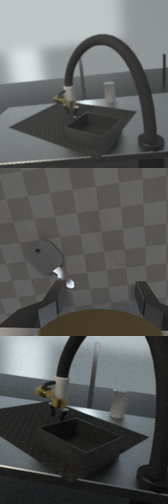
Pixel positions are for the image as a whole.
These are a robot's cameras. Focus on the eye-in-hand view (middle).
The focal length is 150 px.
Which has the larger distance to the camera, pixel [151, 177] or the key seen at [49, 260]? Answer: The key seen at [49, 260]
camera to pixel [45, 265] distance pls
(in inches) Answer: 4.5 in
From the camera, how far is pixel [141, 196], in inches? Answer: 3.7 in
